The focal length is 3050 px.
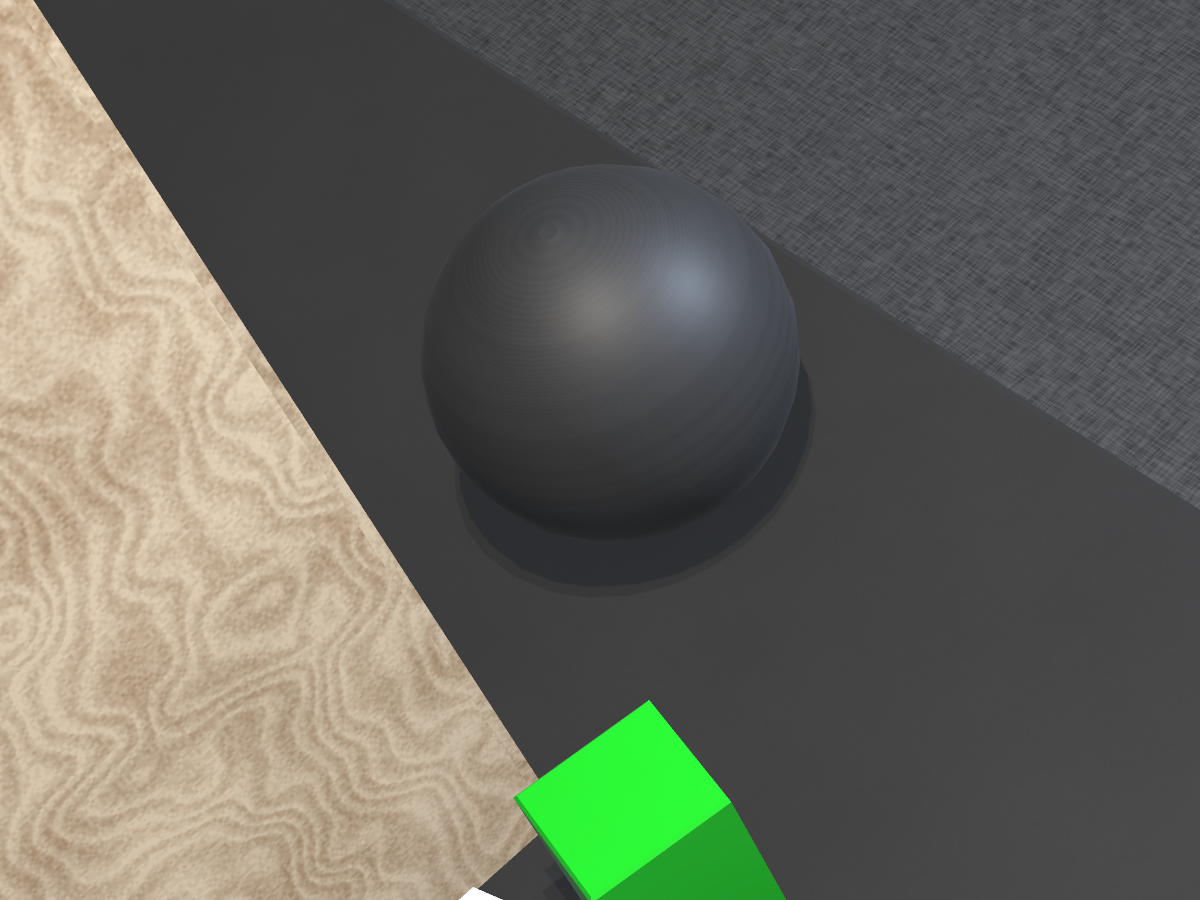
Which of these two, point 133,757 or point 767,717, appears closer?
point 133,757

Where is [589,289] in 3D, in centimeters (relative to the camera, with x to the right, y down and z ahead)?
(-0.2, -2.9, 54.4)

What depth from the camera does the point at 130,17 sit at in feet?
2.447

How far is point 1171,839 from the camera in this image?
51.9cm

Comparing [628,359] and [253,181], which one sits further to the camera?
[253,181]

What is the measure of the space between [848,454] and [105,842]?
174 millimetres

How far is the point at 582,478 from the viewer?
0.552 metres

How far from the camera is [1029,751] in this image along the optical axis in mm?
539

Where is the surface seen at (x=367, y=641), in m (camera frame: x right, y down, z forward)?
(-0.039, 0.032, 0.506)

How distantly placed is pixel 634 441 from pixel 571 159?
135 millimetres

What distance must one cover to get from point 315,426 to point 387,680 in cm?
13.7

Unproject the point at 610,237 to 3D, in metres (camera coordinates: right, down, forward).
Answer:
(0.002, -0.038, 0.548)

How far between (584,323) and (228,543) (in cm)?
9.5

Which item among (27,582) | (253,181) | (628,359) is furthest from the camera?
(253,181)

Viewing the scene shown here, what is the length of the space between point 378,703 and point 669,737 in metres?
0.050

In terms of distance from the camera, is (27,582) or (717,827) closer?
(27,582)

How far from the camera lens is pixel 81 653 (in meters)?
0.468

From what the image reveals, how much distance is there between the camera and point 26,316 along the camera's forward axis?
1.407 feet

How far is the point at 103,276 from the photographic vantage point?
434 mm

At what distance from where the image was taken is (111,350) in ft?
1.448

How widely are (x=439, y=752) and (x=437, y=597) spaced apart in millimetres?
75

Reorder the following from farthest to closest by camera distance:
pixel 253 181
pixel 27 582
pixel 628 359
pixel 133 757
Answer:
pixel 253 181
pixel 628 359
pixel 133 757
pixel 27 582

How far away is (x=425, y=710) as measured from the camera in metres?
0.524
